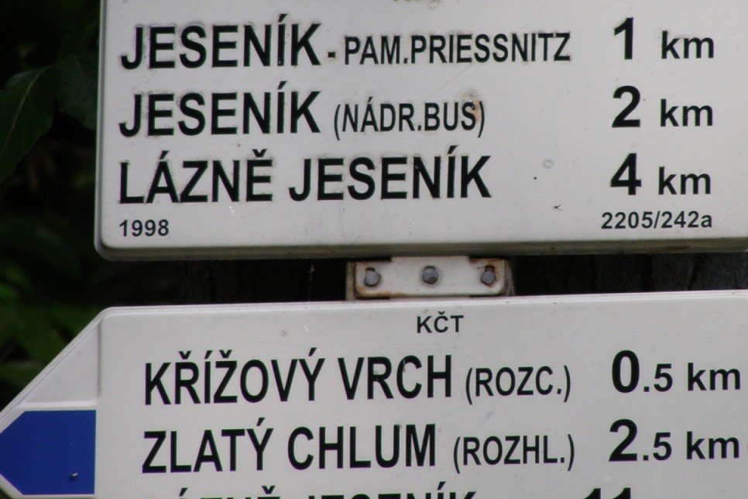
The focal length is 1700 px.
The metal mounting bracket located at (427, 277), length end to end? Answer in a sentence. It's 8.3 cm long.
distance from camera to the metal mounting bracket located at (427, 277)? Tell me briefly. Somewhere near 88.0 cm.
